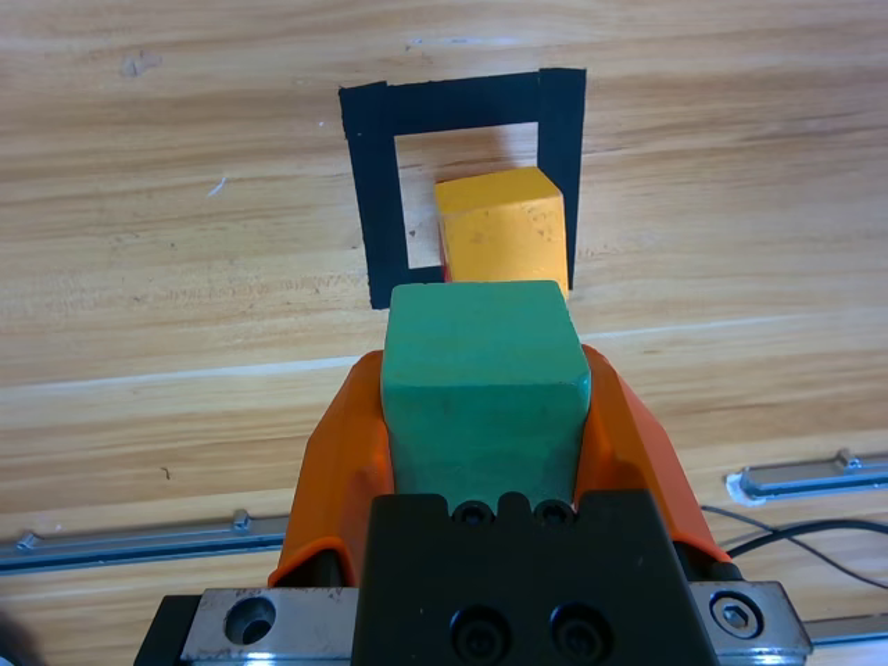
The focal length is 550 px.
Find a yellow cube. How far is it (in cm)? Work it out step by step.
Location: (502, 231)
Endpoints: (442, 240), (565, 230)
Span in pixels = sqrt((565 - 442)^2 + (240 - 230)^2) = 123 px
True span ≈ 4.0 cm
Distance = focal length * true span / span in pixels = 550 * 4.0 / 123 = 17.9 cm
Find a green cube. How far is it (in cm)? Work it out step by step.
Location: (482, 379)
Endpoints: (382, 398), (590, 392)
Span in pixels = sqrt((590 - 382)^2 + (398 - 392)^2) = 208 px
True span ≈ 4.0 cm
Distance = focal length * true span / span in pixels = 550 * 4.0 / 208 = 10.6 cm
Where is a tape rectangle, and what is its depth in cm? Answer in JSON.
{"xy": [371, 182], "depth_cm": 24.3}
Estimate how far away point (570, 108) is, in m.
0.232
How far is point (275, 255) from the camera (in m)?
0.258
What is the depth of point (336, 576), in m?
0.085
